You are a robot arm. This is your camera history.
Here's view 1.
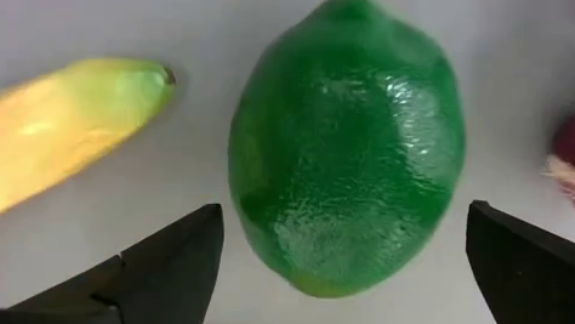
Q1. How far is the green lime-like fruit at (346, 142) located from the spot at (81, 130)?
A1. 3.0 inches.

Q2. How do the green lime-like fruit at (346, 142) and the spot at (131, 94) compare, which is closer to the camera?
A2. The green lime-like fruit at (346, 142).

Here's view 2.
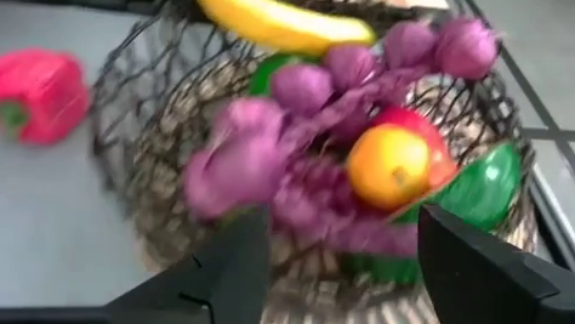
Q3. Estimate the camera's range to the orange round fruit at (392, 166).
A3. 9.6 inches.

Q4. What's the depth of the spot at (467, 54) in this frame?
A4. 11.0 inches.

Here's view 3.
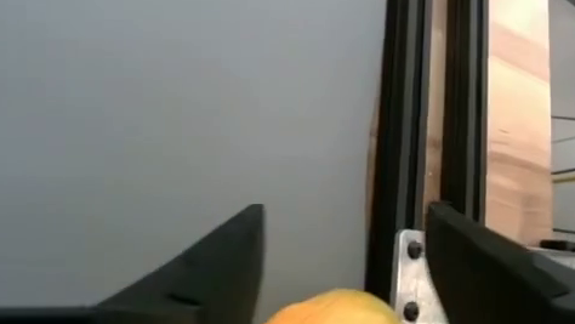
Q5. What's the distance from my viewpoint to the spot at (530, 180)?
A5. 9.8 inches.

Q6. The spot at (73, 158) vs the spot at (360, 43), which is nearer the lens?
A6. The spot at (73, 158).

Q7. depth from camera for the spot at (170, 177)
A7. 6.8 inches.

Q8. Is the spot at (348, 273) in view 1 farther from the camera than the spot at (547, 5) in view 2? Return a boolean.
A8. False

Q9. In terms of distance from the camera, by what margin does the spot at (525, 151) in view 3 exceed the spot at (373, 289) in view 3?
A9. 2.0 inches.

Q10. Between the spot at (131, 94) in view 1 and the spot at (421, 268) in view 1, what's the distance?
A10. 5.3 inches.

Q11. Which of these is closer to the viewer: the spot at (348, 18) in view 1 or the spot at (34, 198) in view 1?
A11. The spot at (348, 18) in view 1.

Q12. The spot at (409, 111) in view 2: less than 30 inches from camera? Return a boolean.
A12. True

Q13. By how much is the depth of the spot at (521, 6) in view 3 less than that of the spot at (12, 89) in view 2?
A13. 2.0 inches.

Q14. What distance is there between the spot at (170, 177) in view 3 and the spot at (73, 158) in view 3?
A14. 1.4 inches.

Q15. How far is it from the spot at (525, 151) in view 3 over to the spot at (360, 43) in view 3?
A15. 5.3 inches.

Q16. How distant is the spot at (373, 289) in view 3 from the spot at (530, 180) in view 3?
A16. 5.4 inches.

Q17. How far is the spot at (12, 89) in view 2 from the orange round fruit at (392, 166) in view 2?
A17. 11.7 inches.

